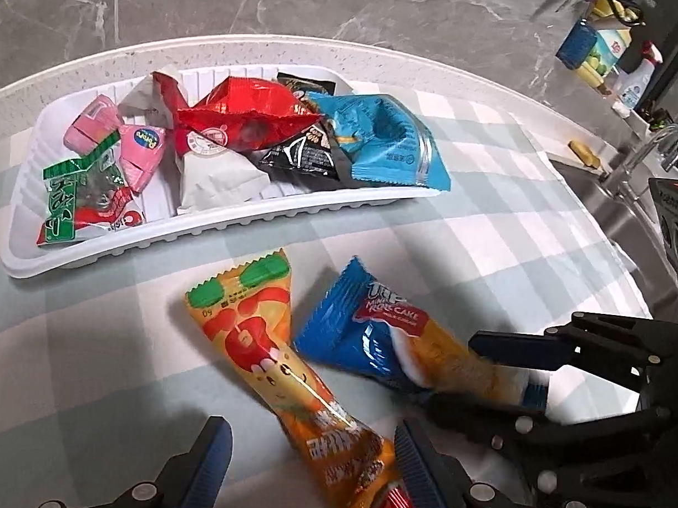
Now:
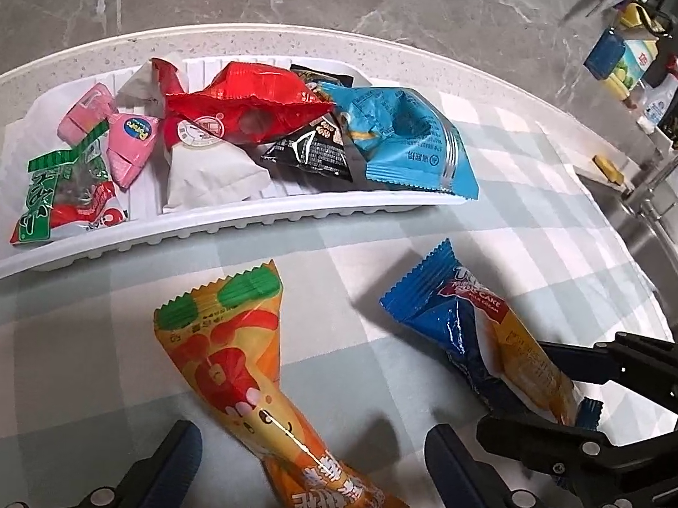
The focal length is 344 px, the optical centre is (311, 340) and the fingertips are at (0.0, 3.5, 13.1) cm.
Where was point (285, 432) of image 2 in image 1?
[300, 382]
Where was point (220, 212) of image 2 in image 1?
[228, 211]
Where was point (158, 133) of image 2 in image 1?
[166, 143]
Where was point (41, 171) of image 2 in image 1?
[57, 178]
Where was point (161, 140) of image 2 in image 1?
[169, 149]
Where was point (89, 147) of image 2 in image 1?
[103, 156]
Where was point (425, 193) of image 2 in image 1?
[403, 188]
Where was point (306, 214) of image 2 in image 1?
[301, 210]
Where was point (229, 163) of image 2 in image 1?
[234, 169]
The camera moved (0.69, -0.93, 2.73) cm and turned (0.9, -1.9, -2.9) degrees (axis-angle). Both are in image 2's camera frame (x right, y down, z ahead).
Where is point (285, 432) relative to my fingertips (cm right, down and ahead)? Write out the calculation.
Match in image 1: (300, 382)
Lens distortion: small
Corrected for the turn = (300, 382) rotated by (-0.9, 1.9, 2.9) degrees = (309, 387)
Disparity in y = 387 - 432 = -45 px
Pixels from centre = 387 - 340 = 47 px
Depth = (focal length * move down - pixels from centre * move ahead) / disparity = (344 * (-0.93) - 47 * 2.73) / (-45) = (-319.92 - 128.31) / (-45) = -448.23 / (-45) = 10.0 cm
Right of the camera = (x - centre x) * depth / focal length = (285 - 311) * 10.0 / 344 = -0.8 cm
Down from the camera = (y - centre y) * depth / focal length = (432 - 340) * 10.0 / 344 = 2.7 cm
From the fingertips = (right, down, depth) - fingertips = (-0.8, 2.7, 10.0) - (0.0, 3.5, 13.1) = (-0.8, -0.8, -3.1) cm
If I closed now, would that point be between the fingertips? maybe
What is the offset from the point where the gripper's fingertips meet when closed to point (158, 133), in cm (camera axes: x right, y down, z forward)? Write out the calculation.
Match in image 1: (166, 143)
Lens distortion: too large to triangulate
Depth: about 15.6 cm
Right of the camera: about -8.7 cm
Down from the camera: about -11.8 cm
From the fingertips = (right, down, depth) - fingertips = (-8.7, -11.8, 15.6) - (0.0, 3.5, 13.1) = (-8.7, -15.3, 2.5) cm
If I closed now, would that point be between the fingertips? no
